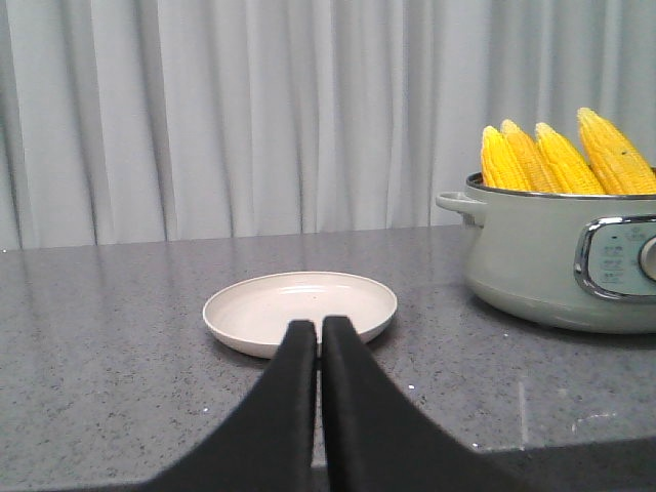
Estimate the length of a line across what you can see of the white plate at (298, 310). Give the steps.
True size ≈ 18.7 cm
Opposite edges: (209, 325), (395, 296)
Size in pixels = √((395 - 209)² + (325 - 296)²) = 188 px
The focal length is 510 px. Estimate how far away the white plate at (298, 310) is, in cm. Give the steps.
Depth = focal length × true size / size in pixels = 510 × 18.7 / 188 = 50.7 cm
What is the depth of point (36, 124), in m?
0.864
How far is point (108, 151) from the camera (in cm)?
87.8
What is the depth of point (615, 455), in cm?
33.1
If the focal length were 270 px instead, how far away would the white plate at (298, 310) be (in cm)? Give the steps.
Depth = focal length × true size / size in pixels = 270 × 18.7 / 188 = 26.9 cm
